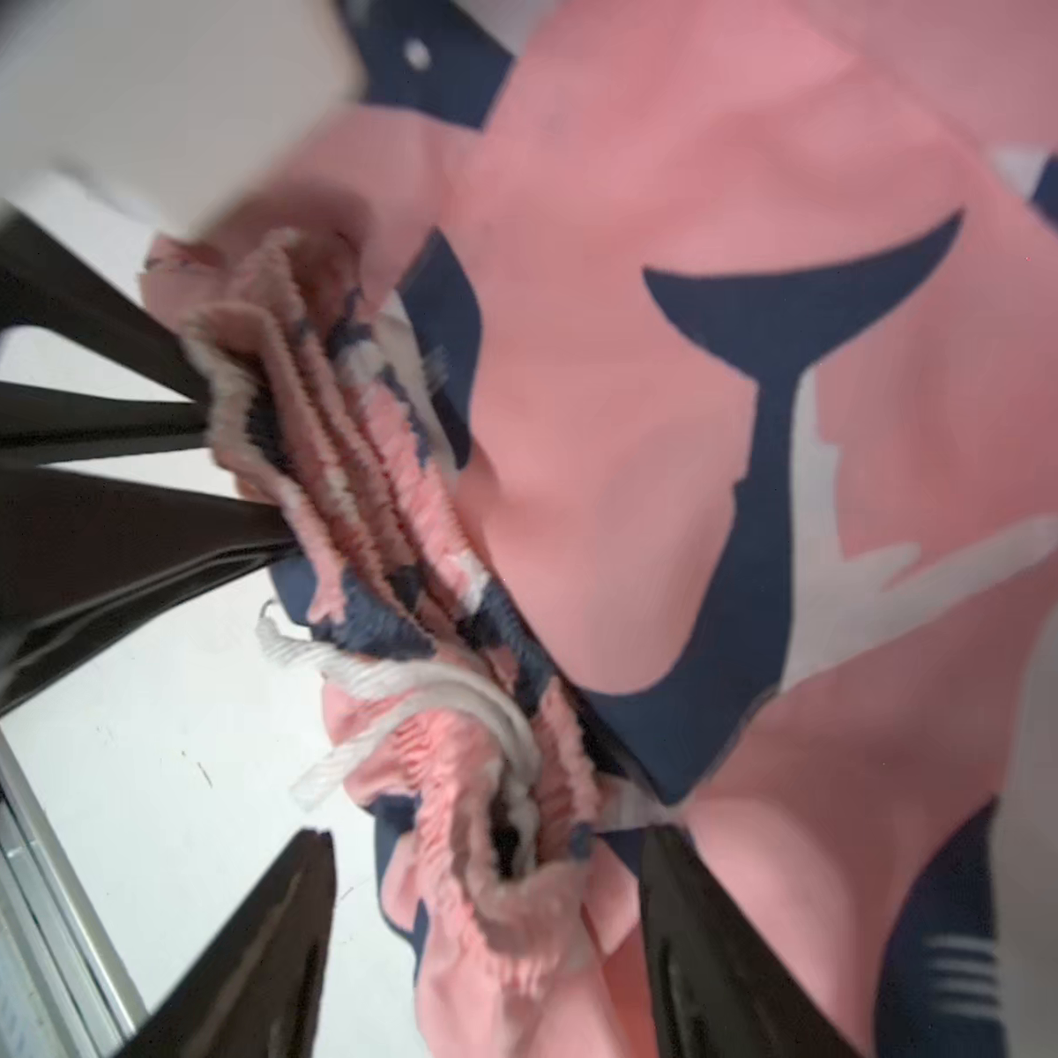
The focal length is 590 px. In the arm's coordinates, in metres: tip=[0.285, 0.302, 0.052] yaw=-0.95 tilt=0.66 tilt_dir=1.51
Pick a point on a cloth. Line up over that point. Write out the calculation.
Cloth: pixel (854, 306)
Spot straight below the gripper: (550, 784)
Offset right in the picture ≈ 0.048 m
Offset up in the picture ≈ 0.085 m
Picture right, in the arm's axes = (cos(yaw), sin(yaw)) = (cos(-0.95), sin(-0.95)) = (0.582, -0.813)
Picture up, in the arm's axes = (-sin(yaw), cos(yaw)) = (0.813, 0.582)
Move = offset right · picture right + offset up · picture up = 0.048 · (0.582, -0.813) + 0.085 · (0.813, 0.582) = (0.097, 0.010) m
New position = tip + move = (0.285, 0.302) + (0.097, 0.010) = (0.382, 0.312) m
Distance to move = √(0.097² + 0.010²) = 0.098 m
Lined up before the move (within 0.02 m)? 0.098 ≥ 0.02, so no
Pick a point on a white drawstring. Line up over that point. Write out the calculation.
White drawstring: pixel (437, 685)
Spot straight below the gripper: (550, 784)
Offset right in the picture ≈ -0.022 m
Offset up in the picture ≈ 0.017 m
Picture right, in the arm's axes = (cos(yaw), sin(yaw)) = (cos(-0.95), sin(-0.95)) = (0.582, -0.813)
Picture up, in the arm's axes = (-sin(yaw), cos(yaw)) = (0.813, 0.582)
Move = offset right · picture right + offset up · picture up = -0.022 · (0.582, -0.813) + 0.017 · (0.813, 0.582) = (0.001, 0.028) m
New position = tip + move = (0.285, 0.302) + (0.001, 0.028) = (0.286, 0.330) m
Distance to move = √(0.001² + 0.028²) = 0.028 m
Lined up before the move (within 0.02 m)? 0.028 ≥ 0.02, so no
